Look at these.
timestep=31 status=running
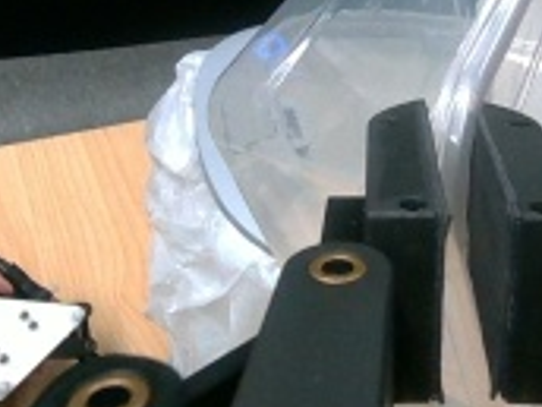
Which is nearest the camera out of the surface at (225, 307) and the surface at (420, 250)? surface at (420, 250)
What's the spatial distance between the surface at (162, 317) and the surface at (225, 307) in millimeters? 69
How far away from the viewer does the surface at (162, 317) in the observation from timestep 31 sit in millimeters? 345
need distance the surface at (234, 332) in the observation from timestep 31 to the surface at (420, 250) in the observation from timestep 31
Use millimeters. 213
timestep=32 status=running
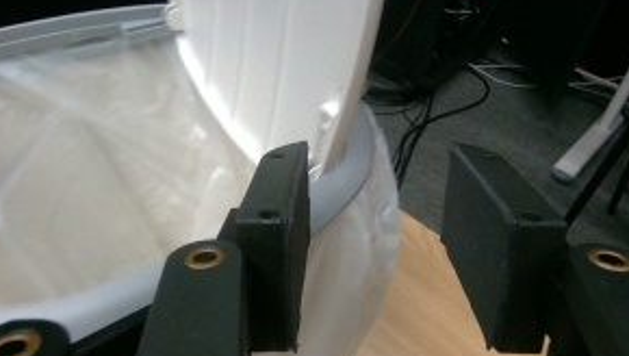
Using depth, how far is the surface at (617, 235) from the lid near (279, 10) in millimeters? 1433
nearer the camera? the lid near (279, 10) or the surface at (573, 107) lid near (279, 10)
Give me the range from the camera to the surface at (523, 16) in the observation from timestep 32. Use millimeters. 1705
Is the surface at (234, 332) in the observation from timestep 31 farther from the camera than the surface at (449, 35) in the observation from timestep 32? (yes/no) No.
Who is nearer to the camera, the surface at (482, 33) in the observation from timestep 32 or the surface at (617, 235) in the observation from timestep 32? surface at (617, 235) in the observation from timestep 32
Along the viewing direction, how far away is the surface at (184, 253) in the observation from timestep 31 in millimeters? 309
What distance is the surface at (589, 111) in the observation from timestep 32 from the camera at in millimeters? 1704
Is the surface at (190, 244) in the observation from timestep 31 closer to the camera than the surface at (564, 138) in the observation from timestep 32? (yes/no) Yes.
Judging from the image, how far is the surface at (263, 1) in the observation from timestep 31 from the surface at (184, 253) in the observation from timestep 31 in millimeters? 1365
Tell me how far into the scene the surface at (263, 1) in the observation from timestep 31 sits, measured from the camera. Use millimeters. 1582
